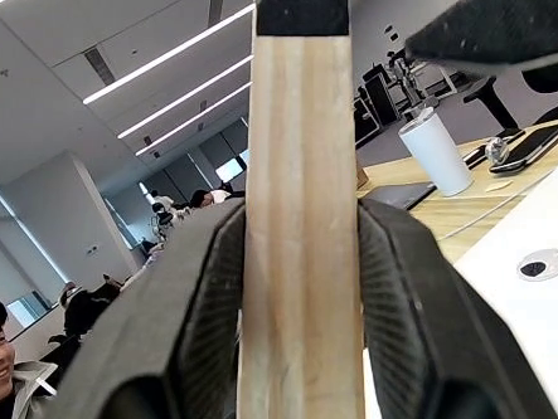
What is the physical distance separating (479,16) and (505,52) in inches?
0.55

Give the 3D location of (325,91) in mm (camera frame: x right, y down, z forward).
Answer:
(12, -31, 97)

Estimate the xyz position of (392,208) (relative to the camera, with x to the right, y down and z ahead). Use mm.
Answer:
(27, 0, 89)

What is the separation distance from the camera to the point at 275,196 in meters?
0.09

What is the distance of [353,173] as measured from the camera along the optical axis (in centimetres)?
9.3

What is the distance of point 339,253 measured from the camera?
0.09 meters

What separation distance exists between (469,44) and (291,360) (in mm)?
109

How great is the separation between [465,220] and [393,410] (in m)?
0.68

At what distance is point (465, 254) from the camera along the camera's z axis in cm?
56.4

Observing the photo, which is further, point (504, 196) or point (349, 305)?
point (504, 196)

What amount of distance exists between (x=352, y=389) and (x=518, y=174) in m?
0.76

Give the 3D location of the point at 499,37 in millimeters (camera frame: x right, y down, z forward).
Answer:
(70, -54, 115)

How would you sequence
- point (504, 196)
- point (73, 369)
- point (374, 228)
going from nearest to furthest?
1. point (73, 369)
2. point (374, 228)
3. point (504, 196)

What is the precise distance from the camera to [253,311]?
0.09 metres

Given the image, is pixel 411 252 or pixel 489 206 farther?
pixel 489 206

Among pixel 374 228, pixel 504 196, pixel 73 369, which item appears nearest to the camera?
pixel 73 369

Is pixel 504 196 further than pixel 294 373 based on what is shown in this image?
Yes

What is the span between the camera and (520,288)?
0.43 m

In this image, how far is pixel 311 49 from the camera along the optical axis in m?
0.10

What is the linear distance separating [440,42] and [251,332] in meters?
0.11

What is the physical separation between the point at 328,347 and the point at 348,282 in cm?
1.5

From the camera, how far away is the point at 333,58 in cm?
9.9

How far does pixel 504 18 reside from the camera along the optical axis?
0.12 metres
